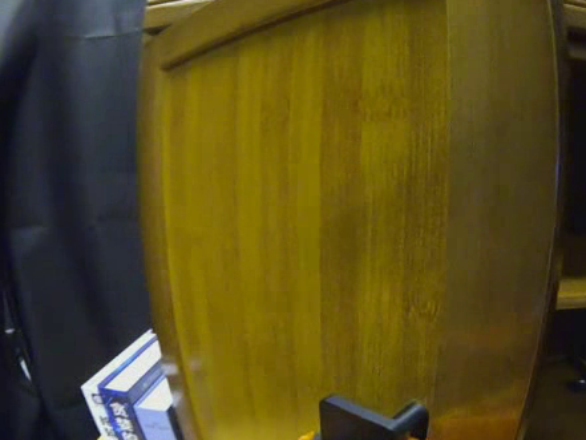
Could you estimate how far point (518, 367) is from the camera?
Approximately 97 millimeters.

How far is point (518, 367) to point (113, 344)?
Approximately 746 millimeters.

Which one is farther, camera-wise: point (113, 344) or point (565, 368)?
Point (113, 344).

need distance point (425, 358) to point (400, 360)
Approximately 10 millimeters.

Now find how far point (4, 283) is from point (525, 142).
Approximately 752 millimeters.

